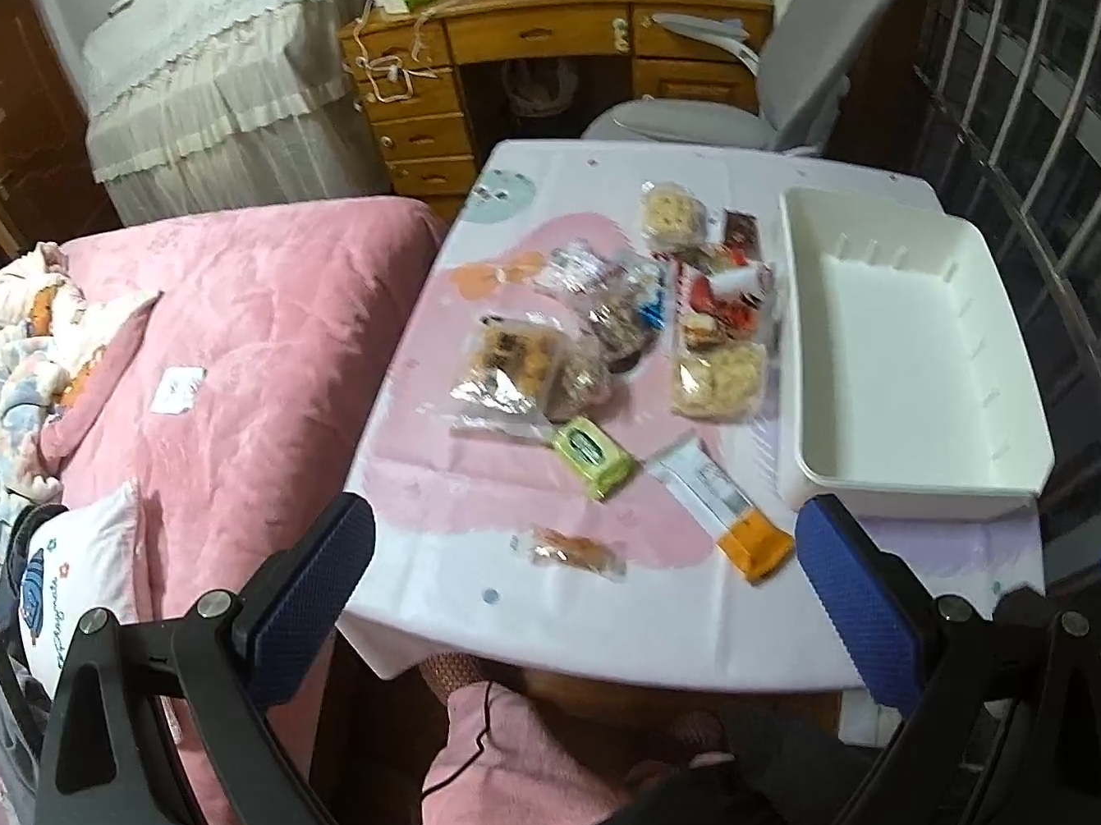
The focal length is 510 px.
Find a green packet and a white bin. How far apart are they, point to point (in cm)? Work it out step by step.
Green packet: pixel (593, 456), depth ~ 40.8 cm
White bin: pixel (912, 408), depth ~ 41.3 cm
Difference in the image plane ~ 31.2 cm
Depth difference = 41.3 - 40.8 = 0.5 cm
Straight-line distance = sqrt(difference in the image plane**2 + depth difference**2) = sqrt(31.2**2 + 0.5**2) = 31.2 cm
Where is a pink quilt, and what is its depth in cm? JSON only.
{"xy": [292, 304], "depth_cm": 76.3}
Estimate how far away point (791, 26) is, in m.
0.816
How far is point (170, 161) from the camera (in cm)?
136.6
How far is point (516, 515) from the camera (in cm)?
40.1
